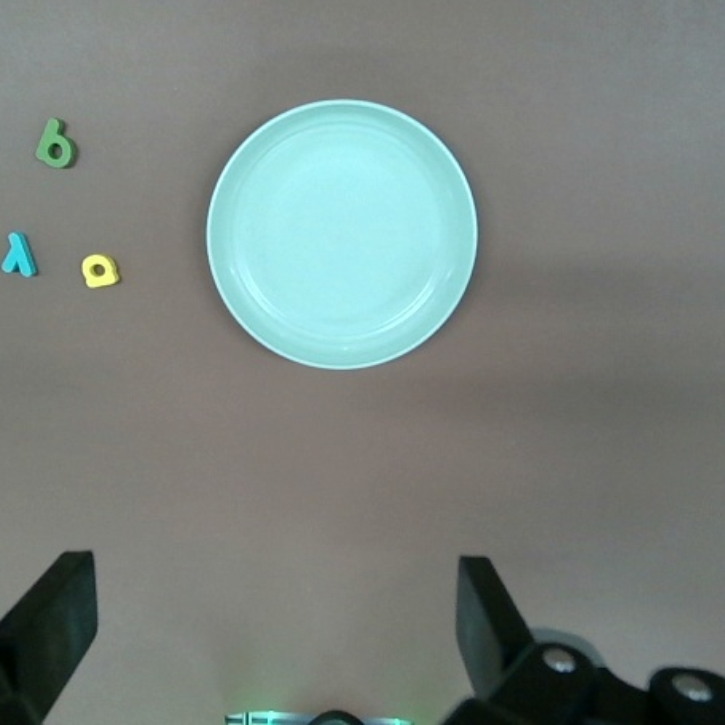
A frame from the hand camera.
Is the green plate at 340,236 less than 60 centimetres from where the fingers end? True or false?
true
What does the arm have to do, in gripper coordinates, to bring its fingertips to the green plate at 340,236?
right: 2.7 centimetres, up: 10.6 centimetres, forward: 32.4 centimetres
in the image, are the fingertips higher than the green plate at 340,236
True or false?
false
